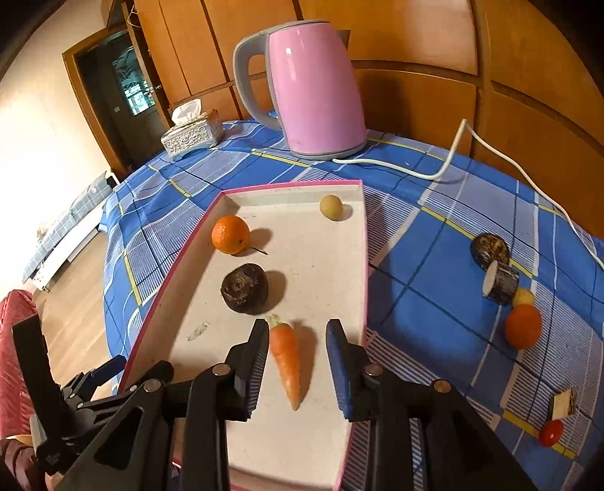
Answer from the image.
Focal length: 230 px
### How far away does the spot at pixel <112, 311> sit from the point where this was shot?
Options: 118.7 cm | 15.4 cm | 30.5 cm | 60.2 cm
30.5 cm

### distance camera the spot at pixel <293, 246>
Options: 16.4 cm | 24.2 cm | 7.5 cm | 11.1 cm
24.2 cm

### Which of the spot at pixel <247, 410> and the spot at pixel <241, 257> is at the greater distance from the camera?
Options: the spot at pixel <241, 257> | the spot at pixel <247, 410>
the spot at pixel <241, 257>

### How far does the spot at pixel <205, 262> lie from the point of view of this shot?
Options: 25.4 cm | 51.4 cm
25.4 cm

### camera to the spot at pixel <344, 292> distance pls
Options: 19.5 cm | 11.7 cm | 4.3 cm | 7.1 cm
19.5 cm

